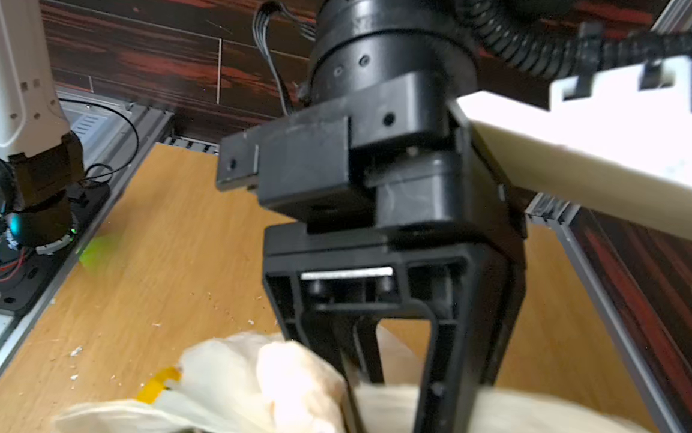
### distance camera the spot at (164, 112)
71.4 centimetres

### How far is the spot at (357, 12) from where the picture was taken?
12.5 centimetres

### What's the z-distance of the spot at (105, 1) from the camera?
59.9 centimetres

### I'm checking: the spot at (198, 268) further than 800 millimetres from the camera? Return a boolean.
false

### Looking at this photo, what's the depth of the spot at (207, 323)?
45.4 centimetres

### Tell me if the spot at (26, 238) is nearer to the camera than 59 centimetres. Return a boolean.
true

